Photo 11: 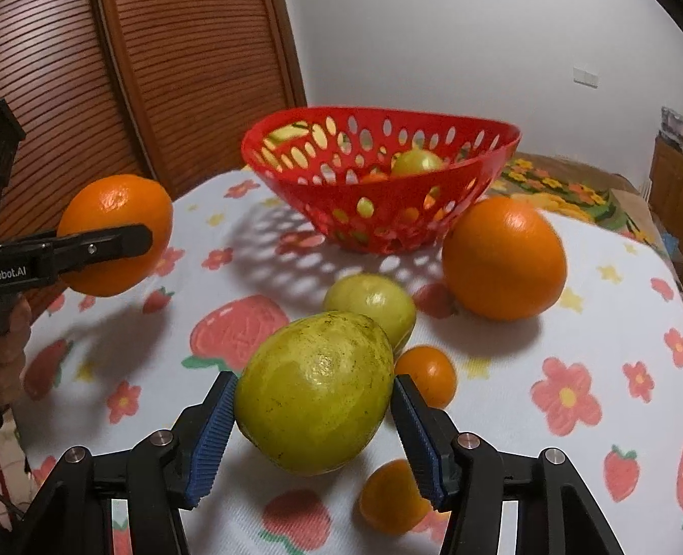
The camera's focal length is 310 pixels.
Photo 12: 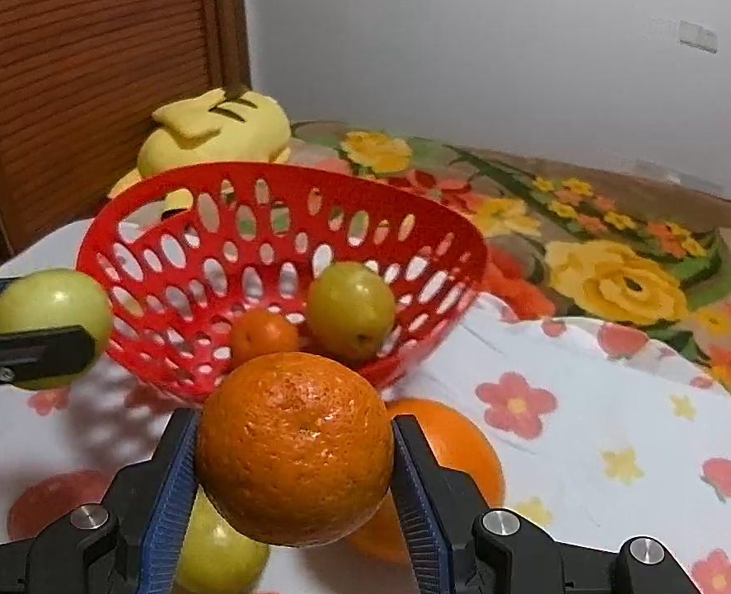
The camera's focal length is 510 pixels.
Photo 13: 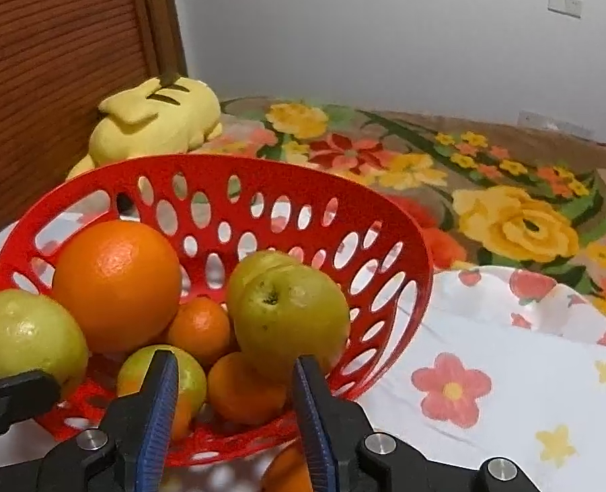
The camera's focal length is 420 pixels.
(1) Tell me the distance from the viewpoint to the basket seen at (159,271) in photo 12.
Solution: ~35.6 cm.
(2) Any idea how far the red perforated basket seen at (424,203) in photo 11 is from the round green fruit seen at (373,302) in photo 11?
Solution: ~7.5 cm.
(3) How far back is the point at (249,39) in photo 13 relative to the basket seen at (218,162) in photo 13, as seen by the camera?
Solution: ~166.3 cm.
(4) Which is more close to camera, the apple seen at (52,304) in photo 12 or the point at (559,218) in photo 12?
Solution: The apple seen at (52,304) in photo 12.
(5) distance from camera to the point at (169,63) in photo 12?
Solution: ~105.0 cm.
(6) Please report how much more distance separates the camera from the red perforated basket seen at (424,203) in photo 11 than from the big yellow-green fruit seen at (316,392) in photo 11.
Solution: ~10.3 cm.
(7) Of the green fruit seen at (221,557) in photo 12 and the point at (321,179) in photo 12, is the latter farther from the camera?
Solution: Yes.
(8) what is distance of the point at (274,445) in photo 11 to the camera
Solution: ~8.6 cm.
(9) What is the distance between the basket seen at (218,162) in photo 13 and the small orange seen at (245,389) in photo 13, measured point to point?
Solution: ~17.3 cm.
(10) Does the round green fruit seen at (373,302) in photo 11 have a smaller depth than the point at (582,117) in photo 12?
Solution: Yes.
